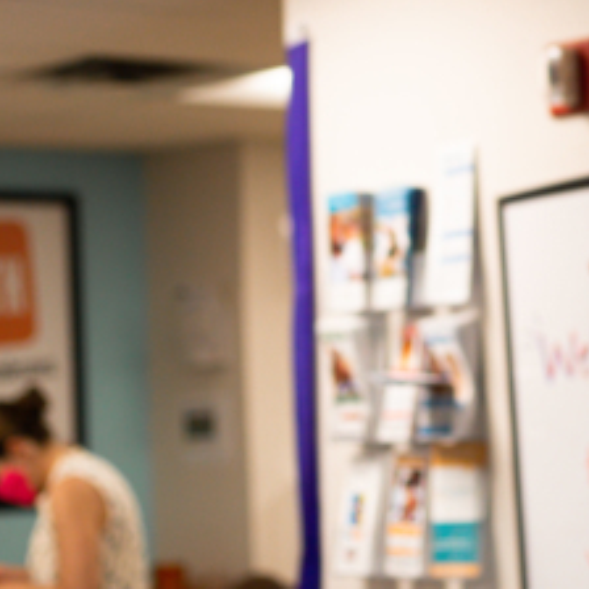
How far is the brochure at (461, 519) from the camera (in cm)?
363.5
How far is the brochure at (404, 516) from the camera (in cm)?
372.5
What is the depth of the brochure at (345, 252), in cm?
383.8
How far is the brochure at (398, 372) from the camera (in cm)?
372.5
